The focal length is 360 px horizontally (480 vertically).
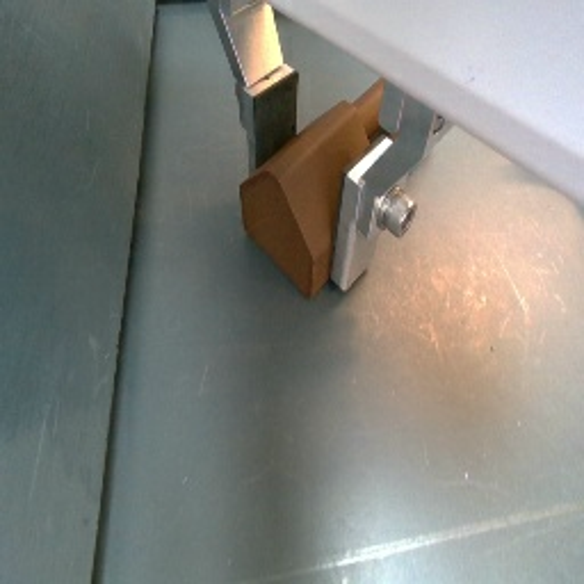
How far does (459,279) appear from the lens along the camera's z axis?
0.15 m

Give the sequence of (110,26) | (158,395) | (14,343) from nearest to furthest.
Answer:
(14,343) → (158,395) → (110,26)

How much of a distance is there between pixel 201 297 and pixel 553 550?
130mm

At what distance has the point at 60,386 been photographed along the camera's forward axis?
0.338ft

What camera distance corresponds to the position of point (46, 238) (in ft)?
0.37

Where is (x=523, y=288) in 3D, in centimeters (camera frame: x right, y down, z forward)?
(9.7, -0.2, 14.5)

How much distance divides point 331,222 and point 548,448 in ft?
0.31

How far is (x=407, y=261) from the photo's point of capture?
149 mm

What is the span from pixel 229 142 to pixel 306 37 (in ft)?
0.28

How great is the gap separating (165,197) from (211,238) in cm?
2.9

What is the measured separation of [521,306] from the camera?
0.14m

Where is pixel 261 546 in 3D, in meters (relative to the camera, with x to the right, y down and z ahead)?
(-0.007, 0.056, 0.105)

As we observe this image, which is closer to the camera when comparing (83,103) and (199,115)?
(83,103)

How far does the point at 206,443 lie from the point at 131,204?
0.08m

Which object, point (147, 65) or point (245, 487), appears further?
point (147, 65)

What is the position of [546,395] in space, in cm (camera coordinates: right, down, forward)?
(9.3, 2.7, 12.6)

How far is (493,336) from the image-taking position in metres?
0.14

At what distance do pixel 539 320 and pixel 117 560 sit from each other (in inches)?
6.32

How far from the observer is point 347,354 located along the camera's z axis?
13.1 centimetres

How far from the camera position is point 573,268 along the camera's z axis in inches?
5.88

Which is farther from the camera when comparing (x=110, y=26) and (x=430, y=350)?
(x=110, y=26)

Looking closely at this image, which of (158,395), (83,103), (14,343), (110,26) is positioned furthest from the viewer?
(110,26)

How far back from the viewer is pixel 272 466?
0.374ft
